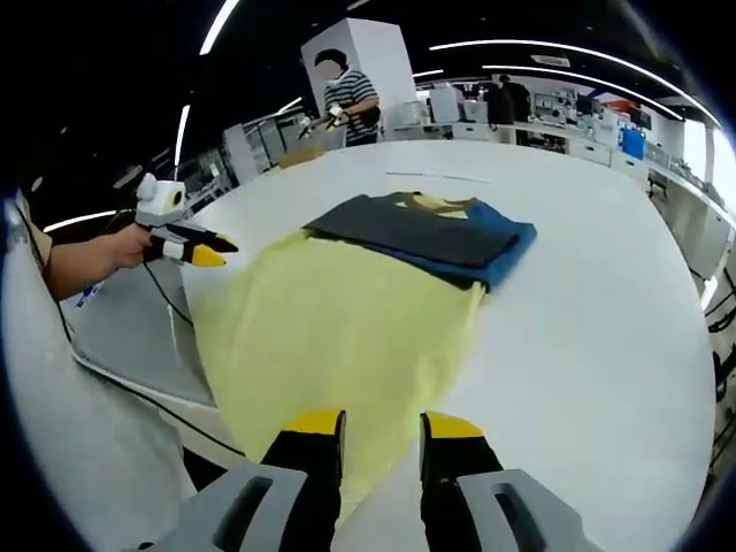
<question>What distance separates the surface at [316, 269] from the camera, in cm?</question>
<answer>It's roughly 29.9 centimetres from the lens.</answer>
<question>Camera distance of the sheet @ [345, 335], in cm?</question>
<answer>Maybe 21.0 centimetres.</answer>
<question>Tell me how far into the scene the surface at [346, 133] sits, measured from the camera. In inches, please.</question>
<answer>Roughly 55.4 inches from the viewpoint.</answer>
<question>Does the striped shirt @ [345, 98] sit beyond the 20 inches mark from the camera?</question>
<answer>yes</answer>
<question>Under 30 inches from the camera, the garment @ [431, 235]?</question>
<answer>yes</answer>
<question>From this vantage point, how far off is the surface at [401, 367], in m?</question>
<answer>The surface at [401, 367] sits about 0.173 metres away.</answer>
